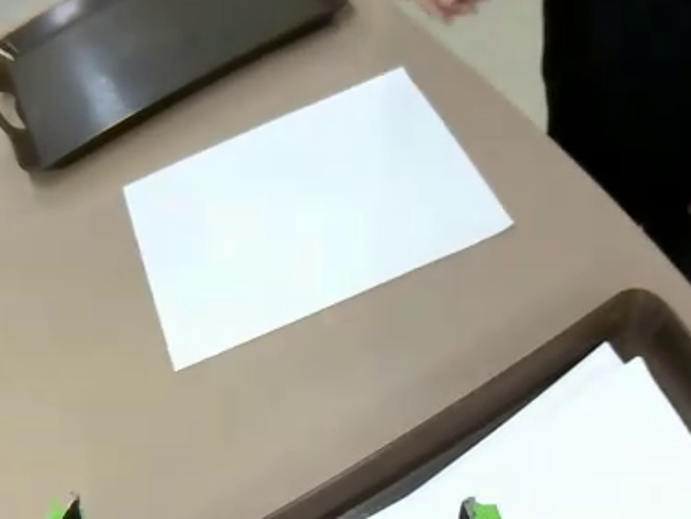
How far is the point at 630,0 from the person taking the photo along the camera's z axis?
51.7 centimetres

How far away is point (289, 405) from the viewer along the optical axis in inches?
18.89

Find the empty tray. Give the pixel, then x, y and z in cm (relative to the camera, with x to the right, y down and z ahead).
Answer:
(165, 30), at (-20.4, -27.1, 73.1)

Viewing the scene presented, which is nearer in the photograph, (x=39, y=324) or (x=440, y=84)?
(x=39, y=324)

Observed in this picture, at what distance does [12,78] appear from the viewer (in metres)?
0.74

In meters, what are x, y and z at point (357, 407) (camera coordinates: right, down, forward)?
(0.010, 0.106, 0.472)

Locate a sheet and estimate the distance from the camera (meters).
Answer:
[313,211], 0.567 meters

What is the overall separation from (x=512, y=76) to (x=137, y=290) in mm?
1512

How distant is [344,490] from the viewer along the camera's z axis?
42.3 centimetres

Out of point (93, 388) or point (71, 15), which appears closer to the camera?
point (93, 388)

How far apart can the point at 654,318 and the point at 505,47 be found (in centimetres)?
158.6

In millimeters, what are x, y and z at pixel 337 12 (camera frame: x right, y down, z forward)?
(-4, -273, 705)

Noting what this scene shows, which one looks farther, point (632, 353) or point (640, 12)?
point (640, 12)

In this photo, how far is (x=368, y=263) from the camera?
0.53 meters

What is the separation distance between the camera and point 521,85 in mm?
1780

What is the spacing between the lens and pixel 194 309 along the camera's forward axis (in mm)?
533

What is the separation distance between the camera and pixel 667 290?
0.48m

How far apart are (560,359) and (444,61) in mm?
330

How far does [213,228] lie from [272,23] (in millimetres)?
270
